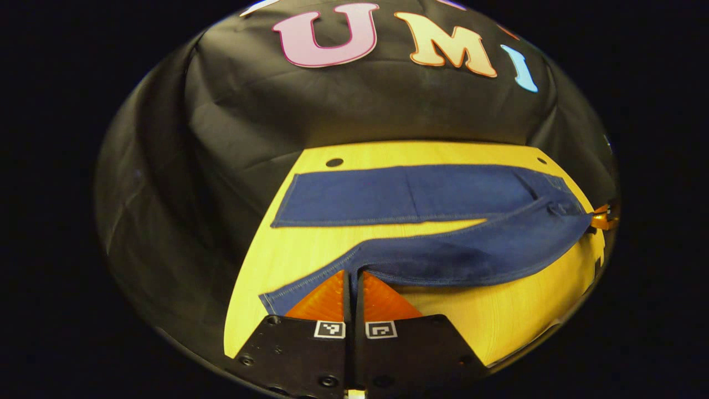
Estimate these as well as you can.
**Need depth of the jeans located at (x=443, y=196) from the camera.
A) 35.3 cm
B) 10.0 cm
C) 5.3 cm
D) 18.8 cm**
A)

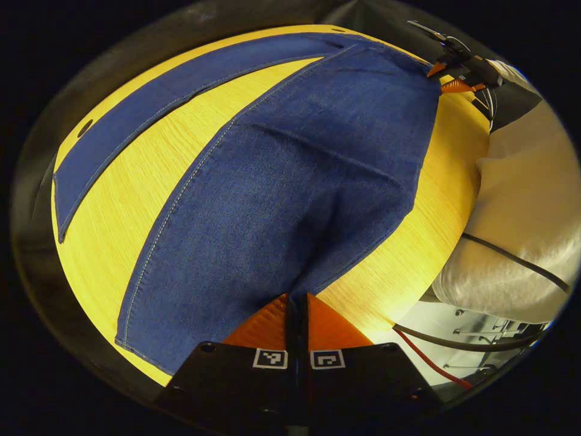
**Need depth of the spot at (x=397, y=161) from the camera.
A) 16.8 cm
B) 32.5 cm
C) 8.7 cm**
A)

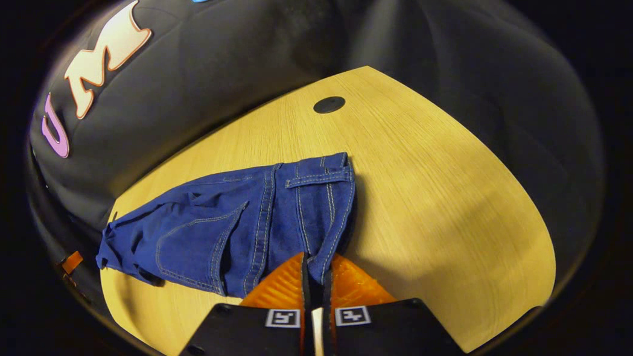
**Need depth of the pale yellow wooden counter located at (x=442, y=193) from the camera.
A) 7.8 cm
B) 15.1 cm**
B)

